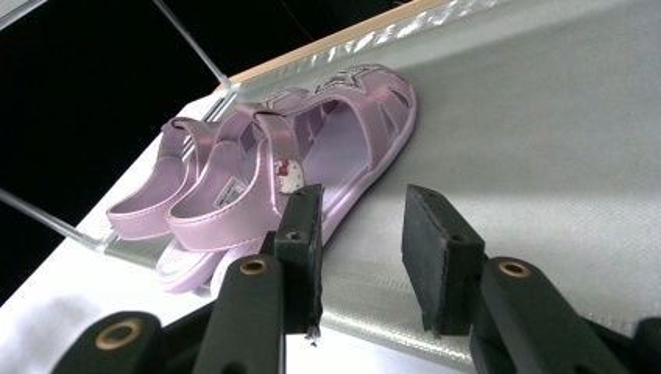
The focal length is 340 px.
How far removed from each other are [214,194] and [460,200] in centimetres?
12.6

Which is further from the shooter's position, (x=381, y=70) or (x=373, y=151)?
(x=381, y=70)

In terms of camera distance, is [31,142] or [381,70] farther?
[31,142]

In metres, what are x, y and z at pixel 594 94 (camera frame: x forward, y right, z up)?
(0.146, 0.115, 0.041)

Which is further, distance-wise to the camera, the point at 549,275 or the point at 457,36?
the point at 457,36

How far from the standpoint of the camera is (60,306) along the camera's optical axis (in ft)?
1.09

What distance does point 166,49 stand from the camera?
41.45 inches

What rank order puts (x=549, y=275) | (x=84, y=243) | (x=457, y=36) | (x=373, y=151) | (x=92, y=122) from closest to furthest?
(x=549, y=275), (x=373, y=151), (x=457, y=36), (x=84, y=243), (x=92, y=122)

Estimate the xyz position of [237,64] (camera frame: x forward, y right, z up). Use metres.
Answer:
(1.315, -0.356, 0.481)

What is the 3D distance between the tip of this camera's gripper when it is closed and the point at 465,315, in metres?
0.05

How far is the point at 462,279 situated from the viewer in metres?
0.07

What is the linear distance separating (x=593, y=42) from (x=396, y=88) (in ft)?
0.32

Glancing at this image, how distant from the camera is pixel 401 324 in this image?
128mm

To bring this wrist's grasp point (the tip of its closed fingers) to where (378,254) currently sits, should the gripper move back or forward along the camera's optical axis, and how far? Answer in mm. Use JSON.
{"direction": "forward", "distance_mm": 45}

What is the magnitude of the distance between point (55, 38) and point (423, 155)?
1.10m

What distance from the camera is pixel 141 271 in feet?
0.93

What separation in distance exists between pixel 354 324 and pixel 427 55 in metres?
0.19

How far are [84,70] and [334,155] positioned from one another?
1025mm

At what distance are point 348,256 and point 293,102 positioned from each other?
12.6 centimetres

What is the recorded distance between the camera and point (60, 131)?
3.008ft

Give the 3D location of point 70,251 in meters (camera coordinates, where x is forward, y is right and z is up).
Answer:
(0.420, -0.324, -0.080)

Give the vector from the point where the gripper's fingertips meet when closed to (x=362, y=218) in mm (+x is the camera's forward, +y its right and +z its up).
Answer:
(66, 8, -8)

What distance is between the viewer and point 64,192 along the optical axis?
946 mm

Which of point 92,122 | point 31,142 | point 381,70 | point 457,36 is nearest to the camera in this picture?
point 381,70

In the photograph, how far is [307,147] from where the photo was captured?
23.9 centimetres

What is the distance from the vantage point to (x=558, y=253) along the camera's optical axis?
0.12 meters

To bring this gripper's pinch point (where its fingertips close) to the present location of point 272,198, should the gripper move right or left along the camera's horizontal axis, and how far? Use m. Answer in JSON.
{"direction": "left", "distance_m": 0.033}
